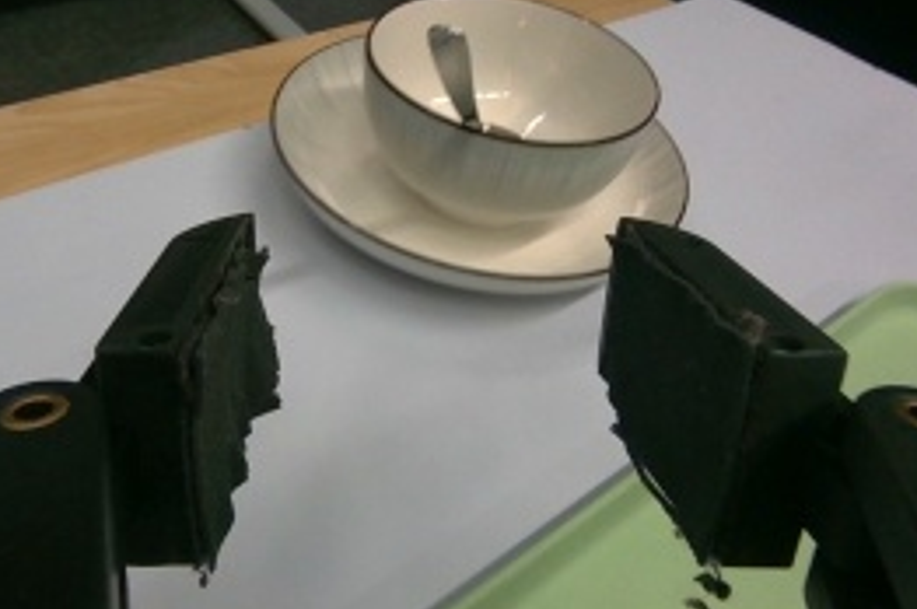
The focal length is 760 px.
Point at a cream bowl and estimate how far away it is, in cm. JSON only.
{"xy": [568, 92], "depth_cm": 32.9}
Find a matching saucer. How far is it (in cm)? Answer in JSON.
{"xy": [547, 257], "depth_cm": 30.6}
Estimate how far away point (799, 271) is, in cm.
33.9
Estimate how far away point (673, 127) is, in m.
0.42
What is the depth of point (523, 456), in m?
0.25
